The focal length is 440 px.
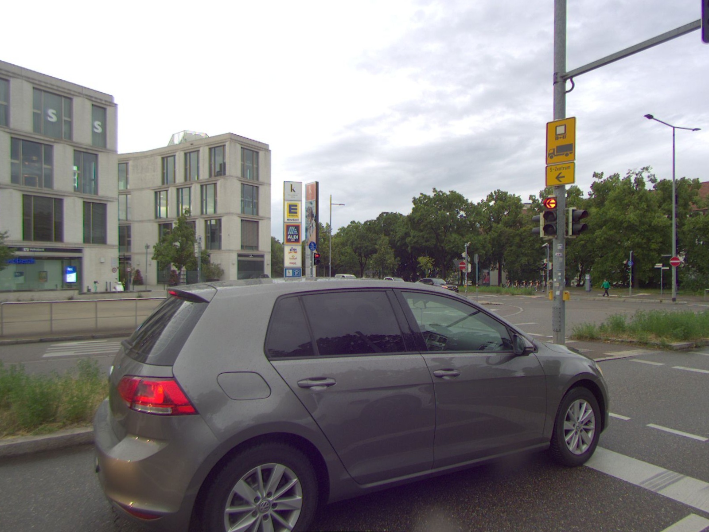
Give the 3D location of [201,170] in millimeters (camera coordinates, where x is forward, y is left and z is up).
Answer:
(49712, 17486, 10537)

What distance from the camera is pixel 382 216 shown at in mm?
72022

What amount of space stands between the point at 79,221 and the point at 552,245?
50.6m

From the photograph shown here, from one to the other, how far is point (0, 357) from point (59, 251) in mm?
30369

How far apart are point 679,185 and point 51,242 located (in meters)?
63.9

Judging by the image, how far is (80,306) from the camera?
1966cm

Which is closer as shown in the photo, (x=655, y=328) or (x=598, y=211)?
(x=655, y=328)

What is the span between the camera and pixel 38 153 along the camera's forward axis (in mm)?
33317

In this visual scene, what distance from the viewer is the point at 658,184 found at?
5409 cm

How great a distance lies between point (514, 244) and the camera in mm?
57617

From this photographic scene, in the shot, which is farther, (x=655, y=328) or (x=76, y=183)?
(x=76, y=183)

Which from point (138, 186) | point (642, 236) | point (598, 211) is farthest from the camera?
point (138, 186)

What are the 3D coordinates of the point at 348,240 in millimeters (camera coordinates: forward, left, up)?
(74246, 1003, 4158)

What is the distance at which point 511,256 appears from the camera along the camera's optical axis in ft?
186

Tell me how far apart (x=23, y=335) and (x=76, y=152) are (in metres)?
30.3

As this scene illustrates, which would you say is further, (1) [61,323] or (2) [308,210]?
(2) [308,210]

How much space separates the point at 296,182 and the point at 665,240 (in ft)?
132

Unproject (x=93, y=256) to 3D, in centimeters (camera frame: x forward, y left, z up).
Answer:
(3618, 2191, 79)

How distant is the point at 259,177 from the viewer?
170ft

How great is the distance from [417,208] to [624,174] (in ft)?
80.6

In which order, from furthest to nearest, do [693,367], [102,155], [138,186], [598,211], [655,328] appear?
[138,186], [598,211], [102,155], [655,328], [693,367]

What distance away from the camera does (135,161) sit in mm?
55506

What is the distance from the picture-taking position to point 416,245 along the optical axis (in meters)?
74.6
